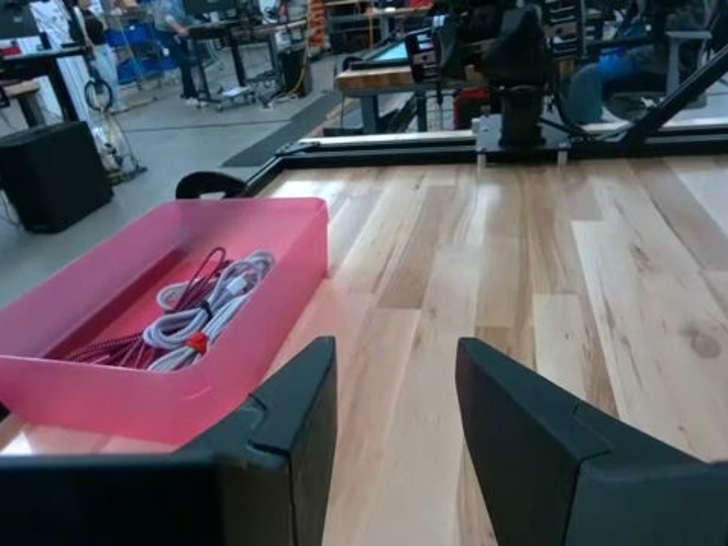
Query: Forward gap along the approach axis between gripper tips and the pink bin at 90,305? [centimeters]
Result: Around 29 centimeters to go.
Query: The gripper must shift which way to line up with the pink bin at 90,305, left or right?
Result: Left, judging by the image.
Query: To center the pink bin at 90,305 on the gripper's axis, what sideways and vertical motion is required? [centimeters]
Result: Go 25 centimeters left and 11 centimeters down.
